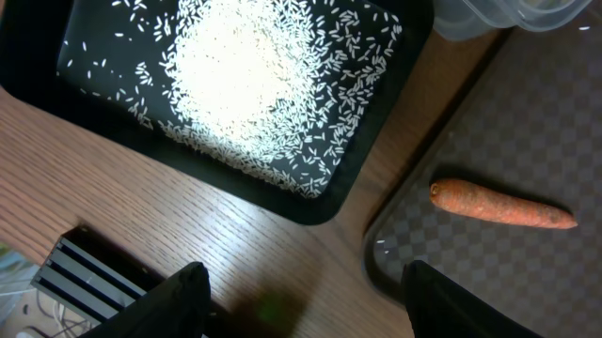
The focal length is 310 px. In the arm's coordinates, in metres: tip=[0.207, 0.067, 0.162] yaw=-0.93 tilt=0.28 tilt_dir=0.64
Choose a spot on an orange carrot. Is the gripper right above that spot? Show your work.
Orange carrot: at (458, 196)
Where the gripper would land: (302, 174)
Offset right in the picture ≈ 0.124 m
Offset up in the picture ≈ -0.011 m
Picture right, in the arm's axes = (cos(yaw), sin(yaw)) = (cos(-0.93), sin(-0.93)) = (0.598, -0.802)
Picture up, in the arm's axes = (-sin(yaw), cos(yaw)) = (0.802, 0.598)
Move = offset right × picture right + offset up × picture up = 0.124 × (0.598, -0.802) + (-0.011) × (0.802, 0.598) = (0.065, -0.106) m
Goal = tip + move = (0.207, 0.067) + (0.065, -0.106) = (0.272, -0.039) m
Distance to move = √(0.065² + (-0.106)²) = 0.124 m
Lined up (within 0.02 m)? 0.124 ≥ 0.02, so no
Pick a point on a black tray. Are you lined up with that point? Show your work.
Black tray: at (34, 23)
Where the gripper would land: (302, 174)
Offset right in the picture ≈ -0.199 m
Offset up in the picture ≈ 0.115 m
Picture right, in the arm's axes = (cos(yaw), sin(yaw)) = (cos(-0.93), sin(-0.93)) = (0.598, -0.802)
Picture up, in the arm's axes = (-sin(yaw), cos(yaw)) = (0.802, 0.598)
Move = offset right × picture right + offset up × picture up = -0.199 × (0.598, -0.802) + 0.115 × (0.802, 0.598) = (-0.027, 0.228) m
Goal = tip + move = (0.207, 0.067) + (-0.027, 0.228) = (0.180, 0.295) m
Distance to move = √((-0.027)² + 0.228²) = 0.230 m
Lined up (within 0.02 m)? 0.230 ≥ 0.02, so no
